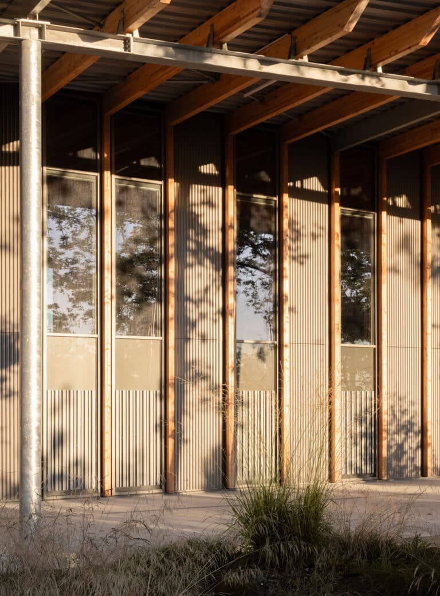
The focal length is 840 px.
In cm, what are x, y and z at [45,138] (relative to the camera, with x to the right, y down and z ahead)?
(-189, -173, 907)

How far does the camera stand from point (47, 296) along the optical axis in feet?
29.5

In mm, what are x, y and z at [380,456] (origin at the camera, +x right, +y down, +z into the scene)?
(2122, 2088, 11047)

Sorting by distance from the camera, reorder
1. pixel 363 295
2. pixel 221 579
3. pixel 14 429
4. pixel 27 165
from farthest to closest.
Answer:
pixel 363 295, pixel 14 429, pixel 27 165, pixel 221 579

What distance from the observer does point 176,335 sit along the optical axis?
31.9ft

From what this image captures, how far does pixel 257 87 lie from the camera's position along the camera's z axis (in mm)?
9188

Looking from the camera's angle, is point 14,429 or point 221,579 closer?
point 221,579

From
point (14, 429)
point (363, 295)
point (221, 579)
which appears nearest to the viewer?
point (221, 579)

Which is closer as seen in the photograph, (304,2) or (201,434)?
(304,2)

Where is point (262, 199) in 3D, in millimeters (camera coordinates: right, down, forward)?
(527, -1234, 10477)

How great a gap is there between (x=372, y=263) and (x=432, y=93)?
126 inches

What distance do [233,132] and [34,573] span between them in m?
6.62

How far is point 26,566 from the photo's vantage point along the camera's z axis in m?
4.68

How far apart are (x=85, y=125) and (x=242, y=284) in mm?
2679

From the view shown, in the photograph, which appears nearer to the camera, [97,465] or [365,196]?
[97,465]

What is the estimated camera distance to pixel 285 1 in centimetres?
734

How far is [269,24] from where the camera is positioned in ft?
25.7

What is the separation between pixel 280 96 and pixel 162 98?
1.37 m

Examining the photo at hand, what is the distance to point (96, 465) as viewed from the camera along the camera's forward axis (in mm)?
9109

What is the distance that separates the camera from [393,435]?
1123 cm

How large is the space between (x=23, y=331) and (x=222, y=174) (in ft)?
14.2

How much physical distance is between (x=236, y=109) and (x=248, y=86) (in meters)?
1.29

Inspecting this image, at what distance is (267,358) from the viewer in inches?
409
